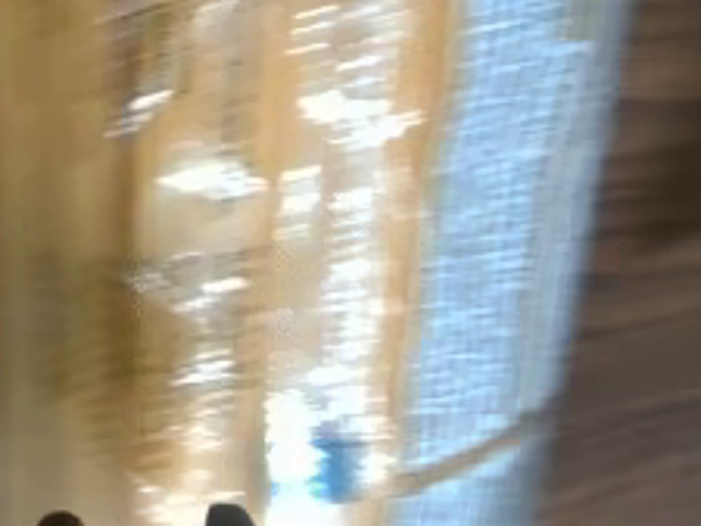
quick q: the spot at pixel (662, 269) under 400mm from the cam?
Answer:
yes
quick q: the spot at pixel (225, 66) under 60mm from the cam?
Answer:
no
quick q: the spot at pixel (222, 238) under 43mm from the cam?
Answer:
no
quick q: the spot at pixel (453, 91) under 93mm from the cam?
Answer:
no
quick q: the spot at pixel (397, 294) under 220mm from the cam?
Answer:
yes
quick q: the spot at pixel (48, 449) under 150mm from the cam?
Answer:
yes
